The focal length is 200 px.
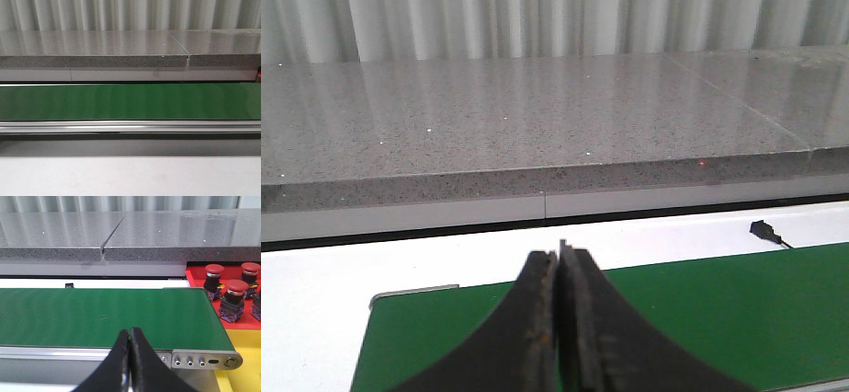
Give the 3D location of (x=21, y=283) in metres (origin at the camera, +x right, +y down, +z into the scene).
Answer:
(-0.299, -0.016, 0.563)

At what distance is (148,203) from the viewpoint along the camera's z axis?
1004mm

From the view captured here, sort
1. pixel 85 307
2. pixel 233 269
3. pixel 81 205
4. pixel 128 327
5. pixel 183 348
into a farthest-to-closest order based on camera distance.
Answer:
pixel 81 205 > pixel 233 269 > pixel 85 307 > pixel 128 327 > pixel 183 348

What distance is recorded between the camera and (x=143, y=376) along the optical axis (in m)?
0.069

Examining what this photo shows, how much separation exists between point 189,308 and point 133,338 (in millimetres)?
234

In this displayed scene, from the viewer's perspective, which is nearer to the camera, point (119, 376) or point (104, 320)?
point (119, 376)

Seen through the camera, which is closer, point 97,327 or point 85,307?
point 97,327

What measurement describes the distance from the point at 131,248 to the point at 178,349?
319mm

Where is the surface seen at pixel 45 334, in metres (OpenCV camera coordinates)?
(-0.113, 0.061, 0.273)

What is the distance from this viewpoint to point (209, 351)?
237 millimetres

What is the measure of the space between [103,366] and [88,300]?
10.82 inches

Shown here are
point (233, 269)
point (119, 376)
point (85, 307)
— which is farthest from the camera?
point (233, 269)

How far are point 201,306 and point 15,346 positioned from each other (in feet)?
0.885

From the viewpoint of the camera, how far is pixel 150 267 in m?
0.544

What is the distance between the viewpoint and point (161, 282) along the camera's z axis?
53.7 cm

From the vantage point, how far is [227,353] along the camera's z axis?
23.2cm

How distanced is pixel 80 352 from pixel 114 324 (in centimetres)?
6.0

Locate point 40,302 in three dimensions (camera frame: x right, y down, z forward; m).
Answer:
(-0.149, 0.023, 0.341)

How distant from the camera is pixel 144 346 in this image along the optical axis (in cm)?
9.0

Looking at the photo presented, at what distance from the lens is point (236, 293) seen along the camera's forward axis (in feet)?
1.150

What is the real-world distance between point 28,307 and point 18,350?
94mm

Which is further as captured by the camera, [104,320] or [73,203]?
[73,203]

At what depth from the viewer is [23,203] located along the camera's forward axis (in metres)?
1.082
